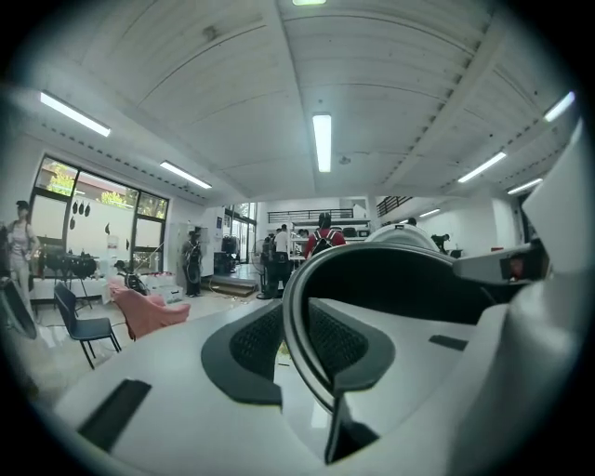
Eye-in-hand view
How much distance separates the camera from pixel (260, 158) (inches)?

95.8 in from the camera.

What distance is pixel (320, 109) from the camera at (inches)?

Roughly 55.1 in from the viewpoint.

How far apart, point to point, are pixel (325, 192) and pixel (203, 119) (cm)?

Best guess: 314.3 cm.

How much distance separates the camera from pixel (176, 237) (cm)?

Roughly 303.6 cm from the viewpoint.

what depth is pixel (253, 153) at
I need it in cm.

Depth: 227.9 cm.

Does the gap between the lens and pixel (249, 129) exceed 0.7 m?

yes

